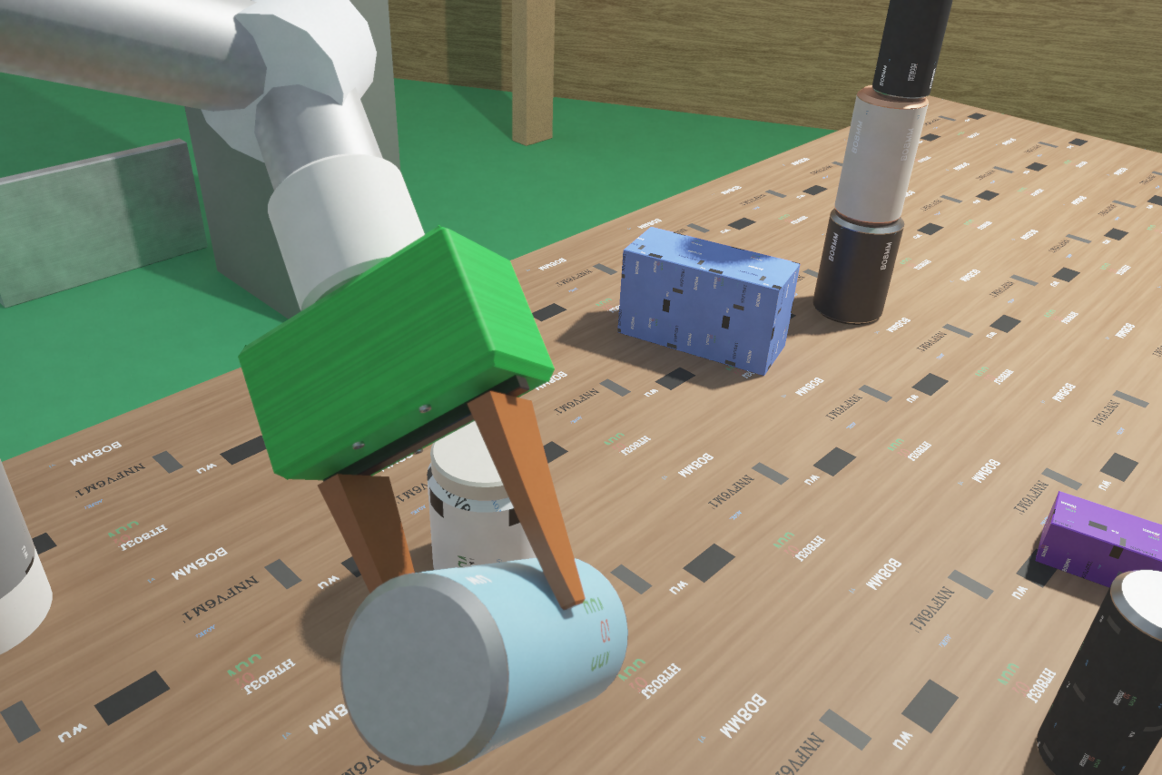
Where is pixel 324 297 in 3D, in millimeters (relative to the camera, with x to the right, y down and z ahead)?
(-107, -38, 387)

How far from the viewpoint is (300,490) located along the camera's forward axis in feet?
2.382

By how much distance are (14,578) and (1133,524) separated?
757 millimetres

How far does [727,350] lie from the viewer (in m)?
0.894

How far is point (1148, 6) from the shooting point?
123.89 inches

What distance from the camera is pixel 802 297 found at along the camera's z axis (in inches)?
40.45

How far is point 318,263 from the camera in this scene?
383 mm

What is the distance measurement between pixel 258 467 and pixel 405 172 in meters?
2.487

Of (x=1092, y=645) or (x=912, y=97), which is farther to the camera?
(x=912, y=97)

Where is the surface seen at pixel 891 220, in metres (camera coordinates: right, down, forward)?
(0.308, -0.166, 0.921)

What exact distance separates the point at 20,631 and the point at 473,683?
43.7cm

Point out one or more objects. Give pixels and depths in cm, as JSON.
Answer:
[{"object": "can", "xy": [879, 158], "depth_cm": 88.4}]

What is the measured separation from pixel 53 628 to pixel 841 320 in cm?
75.5

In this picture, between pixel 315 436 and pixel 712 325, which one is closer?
pixel 315 436

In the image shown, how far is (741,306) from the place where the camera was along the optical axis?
34.01 inches

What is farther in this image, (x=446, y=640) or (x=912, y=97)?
(x=912, y=97)

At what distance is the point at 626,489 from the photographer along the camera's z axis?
29.20 inches

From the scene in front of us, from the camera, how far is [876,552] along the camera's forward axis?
692 millimetres
